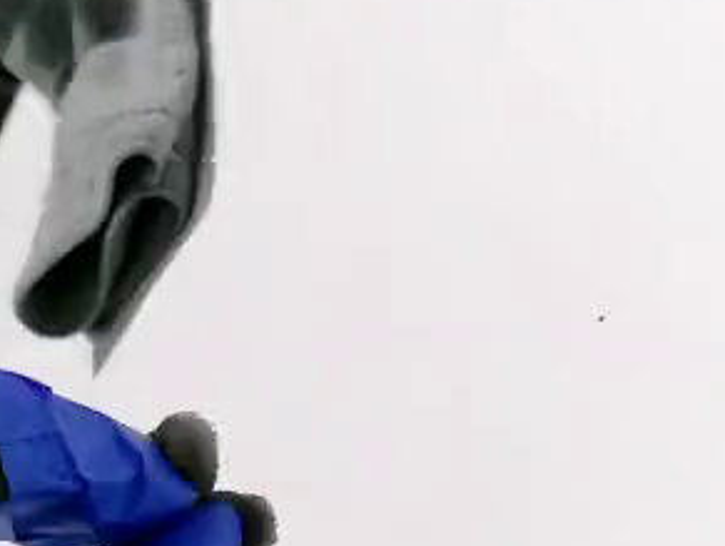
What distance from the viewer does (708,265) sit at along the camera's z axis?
0.140 meters

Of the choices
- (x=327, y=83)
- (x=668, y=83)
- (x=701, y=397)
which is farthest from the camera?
(x=327, y=83)

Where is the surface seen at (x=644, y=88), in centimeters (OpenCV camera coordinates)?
(3.9, -2.5, 16.4)

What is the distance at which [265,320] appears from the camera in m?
0.250

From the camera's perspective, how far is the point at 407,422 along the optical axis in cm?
18.4

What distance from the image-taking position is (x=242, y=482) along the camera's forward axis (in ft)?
0.763

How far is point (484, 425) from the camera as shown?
16.6 centimetres

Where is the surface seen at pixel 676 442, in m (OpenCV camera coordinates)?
(0.037, 0.020, 0.133)

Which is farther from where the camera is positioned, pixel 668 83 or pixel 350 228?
pixel 350 228

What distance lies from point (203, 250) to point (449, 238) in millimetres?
124

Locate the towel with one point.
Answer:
(90,53)

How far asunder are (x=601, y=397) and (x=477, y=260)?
43 millimetres

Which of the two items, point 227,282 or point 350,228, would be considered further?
point 227,282

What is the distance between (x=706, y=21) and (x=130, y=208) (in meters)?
0.218

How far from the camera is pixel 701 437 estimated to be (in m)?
0.130

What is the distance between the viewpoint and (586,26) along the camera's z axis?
18.2 centimetres

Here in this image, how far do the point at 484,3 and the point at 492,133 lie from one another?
3.2 cm

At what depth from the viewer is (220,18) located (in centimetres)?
36.1
